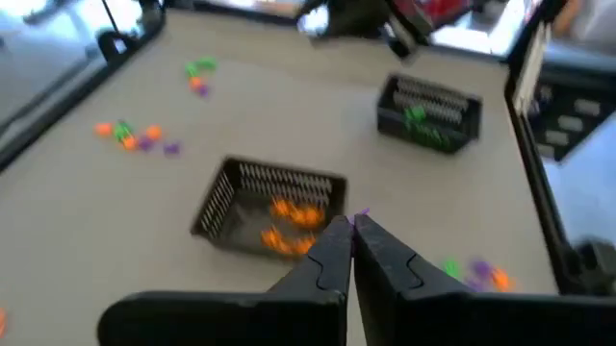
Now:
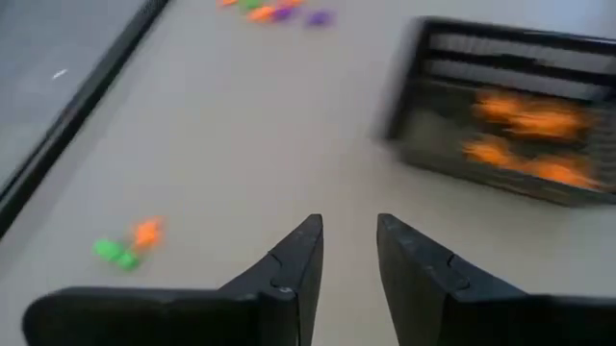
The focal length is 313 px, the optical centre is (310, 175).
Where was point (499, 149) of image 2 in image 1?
[281, 234]
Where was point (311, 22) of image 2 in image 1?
[167, 151]
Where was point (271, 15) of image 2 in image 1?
[135, 145]
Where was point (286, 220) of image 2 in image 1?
hidden
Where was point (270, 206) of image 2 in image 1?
[117, 286]
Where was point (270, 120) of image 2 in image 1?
[126, 221]
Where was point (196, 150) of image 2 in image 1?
[57, 247]
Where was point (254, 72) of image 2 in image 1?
[118, 185]
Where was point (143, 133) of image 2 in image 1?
[5, 235]
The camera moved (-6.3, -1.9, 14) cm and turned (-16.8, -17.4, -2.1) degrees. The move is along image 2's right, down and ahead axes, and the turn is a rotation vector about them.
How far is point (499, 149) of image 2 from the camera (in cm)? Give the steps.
Match in image 1: (281, 234)
Lens distortion: small
Corrected for the turn = (281, 234) rotated by (16.8, 17.4, 2.1) degrees = (377, 142)
Shift in x = 377 - 499 = -122 px
Pixels from centre = 377 - 310 = 67 px
Depth = (focal length * move right - pixels from centre * move ahead) / shift = (313 * (-6.3) - 67 * 14) / (-122) = (-1971.9 - 938) / (-122) = -2909.9 / (-122) = 23.9 cm
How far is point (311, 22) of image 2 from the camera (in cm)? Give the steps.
Match in image 1: (167, 151)
Lens distortion: small
Corrected for the turn = (167, 151) rotated by (16.8, 17.4, 2.1) degrees = (268, 56)
Shift in x = 268 - 311 = -43 px
Pixels from centre = 268 - 310 = -42 px
Depth = (focal length * move right - pixels from centre * move ahead) / shift = (313 * (-6.3) - (-42) * 14) / (-43) = (-1971.9 - (-588)) / (-43) = -1383.9 / (-43) = 32.2 cm
